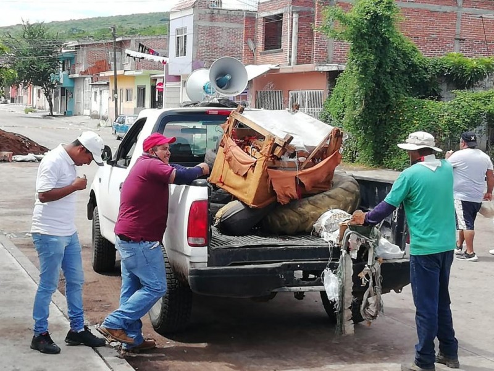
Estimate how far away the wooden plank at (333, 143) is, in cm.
619.5
